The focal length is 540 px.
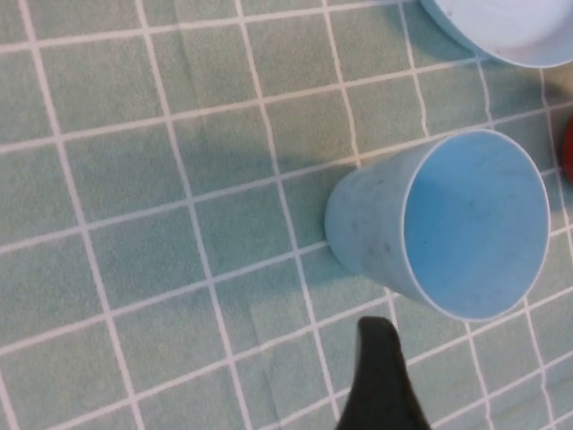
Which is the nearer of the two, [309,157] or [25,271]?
[25,271]

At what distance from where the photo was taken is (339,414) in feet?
0.921

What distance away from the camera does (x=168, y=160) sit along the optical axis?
0.246 m

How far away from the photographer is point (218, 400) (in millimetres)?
255

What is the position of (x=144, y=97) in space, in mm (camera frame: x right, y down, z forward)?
(-63, -54, 242)

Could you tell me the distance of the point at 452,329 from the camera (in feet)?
1.016

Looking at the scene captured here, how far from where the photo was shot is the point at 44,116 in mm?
226

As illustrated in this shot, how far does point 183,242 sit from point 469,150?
132 millimetres

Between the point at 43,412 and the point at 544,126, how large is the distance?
12.33 inches

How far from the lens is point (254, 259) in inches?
10.32

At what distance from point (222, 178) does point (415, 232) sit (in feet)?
0.363

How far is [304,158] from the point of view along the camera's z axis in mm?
273

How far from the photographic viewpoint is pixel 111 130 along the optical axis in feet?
0.774

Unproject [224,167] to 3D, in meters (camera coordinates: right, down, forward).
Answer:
(-0.030, -0.025, 0.256)

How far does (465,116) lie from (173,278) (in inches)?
7.40

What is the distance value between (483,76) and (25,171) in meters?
0.249

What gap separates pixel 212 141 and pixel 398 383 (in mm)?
187

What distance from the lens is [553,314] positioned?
1.118ft

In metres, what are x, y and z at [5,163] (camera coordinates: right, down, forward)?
(-0.113, -0.023, 0.220)

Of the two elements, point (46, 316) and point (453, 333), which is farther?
point (453, 333)

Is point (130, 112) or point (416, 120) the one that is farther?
point (416, 120)
